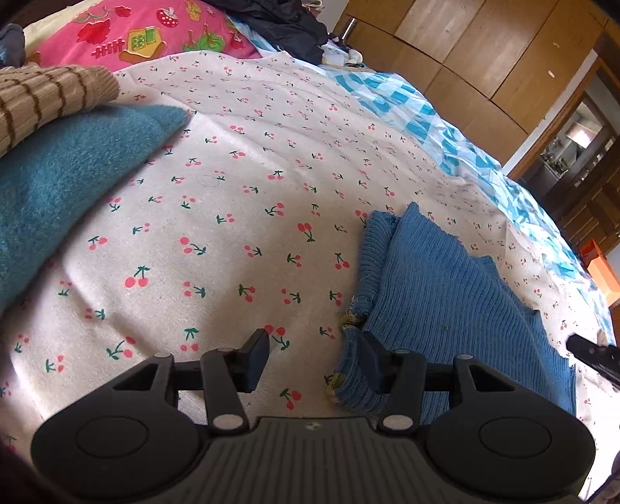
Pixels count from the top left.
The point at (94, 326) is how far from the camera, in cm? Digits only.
11.8
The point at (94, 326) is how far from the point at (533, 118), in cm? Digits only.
247.3
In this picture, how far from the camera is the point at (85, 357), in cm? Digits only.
10.5
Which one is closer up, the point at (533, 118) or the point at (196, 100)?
point at (196, 100)
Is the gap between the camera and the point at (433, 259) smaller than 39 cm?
yes
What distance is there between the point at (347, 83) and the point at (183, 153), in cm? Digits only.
58.7
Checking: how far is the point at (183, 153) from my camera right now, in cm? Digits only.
23.3
